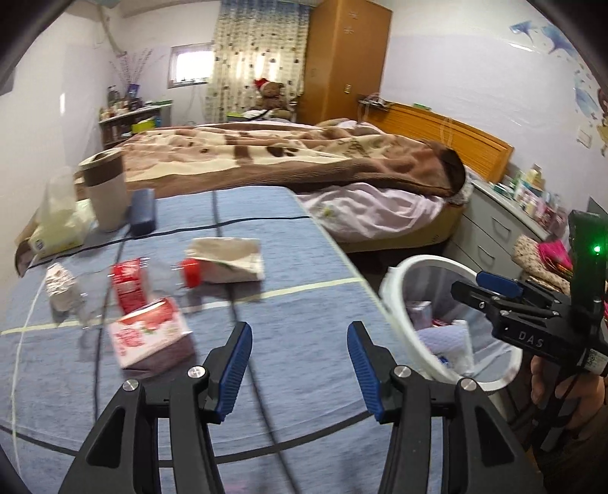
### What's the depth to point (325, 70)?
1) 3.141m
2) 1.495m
2)

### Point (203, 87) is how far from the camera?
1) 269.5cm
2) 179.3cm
2)

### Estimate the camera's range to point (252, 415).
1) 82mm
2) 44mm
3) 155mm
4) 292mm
3)

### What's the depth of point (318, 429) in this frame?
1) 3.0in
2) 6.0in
2)

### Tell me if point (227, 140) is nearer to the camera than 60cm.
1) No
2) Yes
1)

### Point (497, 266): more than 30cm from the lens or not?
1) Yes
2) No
1)

